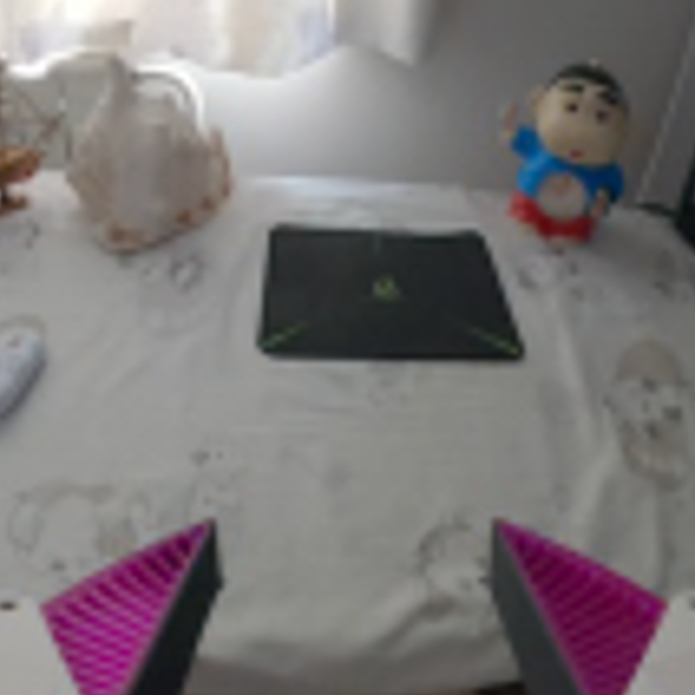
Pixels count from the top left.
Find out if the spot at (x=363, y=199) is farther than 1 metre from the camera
Nope.
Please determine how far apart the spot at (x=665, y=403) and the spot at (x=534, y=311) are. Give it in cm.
About 17.0 centimetres.
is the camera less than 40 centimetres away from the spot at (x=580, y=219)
Nope.
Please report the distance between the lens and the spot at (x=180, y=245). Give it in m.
About 0.601 metres.
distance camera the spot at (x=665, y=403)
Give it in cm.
About 50.7 centimetres.
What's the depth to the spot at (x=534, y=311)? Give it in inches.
About 23.0 inches.
